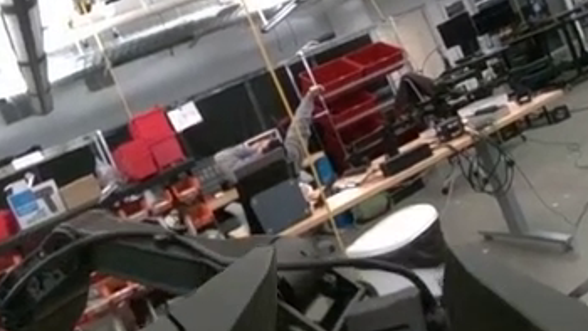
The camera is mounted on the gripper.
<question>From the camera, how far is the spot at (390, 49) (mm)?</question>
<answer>About 5324 mm.</answer>
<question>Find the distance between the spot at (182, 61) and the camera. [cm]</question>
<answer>About 512.7 cm.</answer>
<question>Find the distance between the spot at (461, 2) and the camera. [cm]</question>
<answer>About 553.1 cm.</answer>
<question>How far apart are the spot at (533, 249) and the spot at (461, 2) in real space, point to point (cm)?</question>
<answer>About 333.3 cm.</answer>
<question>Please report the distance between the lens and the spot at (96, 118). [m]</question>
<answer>About 4.991 m.</answer>
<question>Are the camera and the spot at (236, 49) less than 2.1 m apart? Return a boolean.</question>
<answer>False</answer>
